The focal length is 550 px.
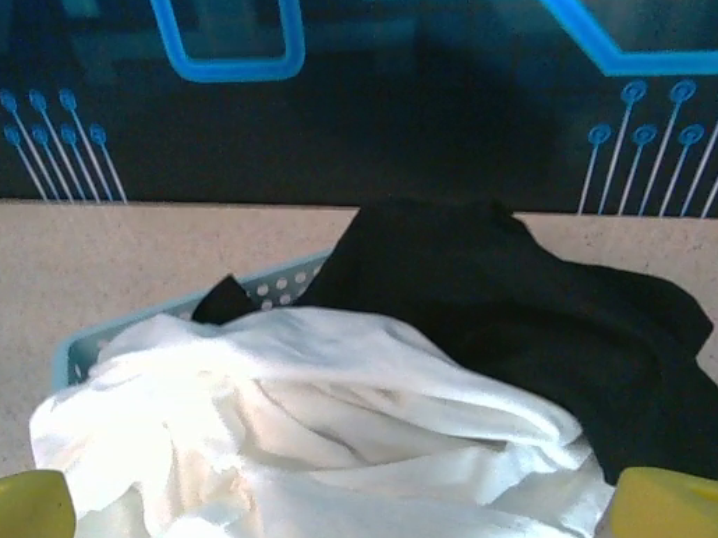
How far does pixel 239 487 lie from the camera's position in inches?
9.42

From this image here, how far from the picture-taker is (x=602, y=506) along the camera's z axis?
24.7 centimetres

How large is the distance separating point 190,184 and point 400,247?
392 mm

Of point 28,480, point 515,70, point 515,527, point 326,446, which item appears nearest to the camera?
point 28,480

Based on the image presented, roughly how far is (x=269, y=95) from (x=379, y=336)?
341mm

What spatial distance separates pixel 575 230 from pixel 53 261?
1.734 feet

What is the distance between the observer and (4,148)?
1.990ft

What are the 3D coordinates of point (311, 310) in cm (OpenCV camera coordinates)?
(-2.5, 2.2, 28.9)

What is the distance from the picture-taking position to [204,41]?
492 mm

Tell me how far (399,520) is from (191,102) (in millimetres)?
451

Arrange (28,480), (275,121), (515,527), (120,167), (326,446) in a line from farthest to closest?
(120,167)
(275,121)
(326,446)
(515,527)
(28,480)

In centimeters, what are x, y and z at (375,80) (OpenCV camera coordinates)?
(1.4, -16.7, 49.3)

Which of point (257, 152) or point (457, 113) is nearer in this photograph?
point (457, 113)

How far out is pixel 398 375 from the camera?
0.236 metres

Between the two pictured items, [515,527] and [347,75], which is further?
[347,75]

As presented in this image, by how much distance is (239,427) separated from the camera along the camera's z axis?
0.251 metres

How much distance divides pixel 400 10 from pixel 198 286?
29.9 cm

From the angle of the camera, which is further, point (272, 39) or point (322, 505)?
point (272, 39)

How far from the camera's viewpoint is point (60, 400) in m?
0.274

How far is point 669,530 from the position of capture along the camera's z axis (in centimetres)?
7.9

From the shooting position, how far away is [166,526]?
239mm

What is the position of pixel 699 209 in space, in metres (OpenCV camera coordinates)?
(0.319, -0.055, 0.526)

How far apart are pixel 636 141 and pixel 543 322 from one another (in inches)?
12.78
